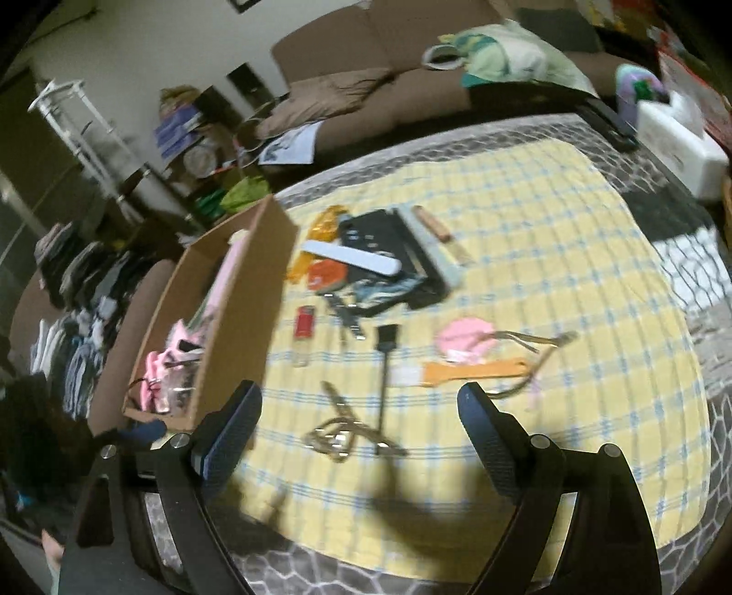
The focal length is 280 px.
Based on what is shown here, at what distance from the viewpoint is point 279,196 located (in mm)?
637

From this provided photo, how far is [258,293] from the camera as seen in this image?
34.6 centimetres

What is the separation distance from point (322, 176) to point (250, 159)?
776mm

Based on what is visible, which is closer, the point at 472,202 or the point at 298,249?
the point at 472,202

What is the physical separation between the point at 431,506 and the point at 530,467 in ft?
0.512

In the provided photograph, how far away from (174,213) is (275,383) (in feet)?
5.320

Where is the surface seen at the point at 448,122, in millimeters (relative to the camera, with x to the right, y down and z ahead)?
(311, -630, 799)

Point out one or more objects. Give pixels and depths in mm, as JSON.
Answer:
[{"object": "gold scissors", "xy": [341, 430], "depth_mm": 244}]

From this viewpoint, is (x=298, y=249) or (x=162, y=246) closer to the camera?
(x=298, y=249)

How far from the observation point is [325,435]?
0.811ft

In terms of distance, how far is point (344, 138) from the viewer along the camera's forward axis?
918 millimetres

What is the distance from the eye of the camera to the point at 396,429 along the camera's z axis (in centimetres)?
22.4

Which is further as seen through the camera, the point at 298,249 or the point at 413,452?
the point at 298,249

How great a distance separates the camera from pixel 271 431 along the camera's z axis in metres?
0.274

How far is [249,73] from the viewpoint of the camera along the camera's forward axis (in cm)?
120.5

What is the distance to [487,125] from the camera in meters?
0.435

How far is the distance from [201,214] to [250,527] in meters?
1.482

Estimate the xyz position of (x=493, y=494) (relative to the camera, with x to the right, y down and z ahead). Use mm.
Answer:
(100, 142, 156)
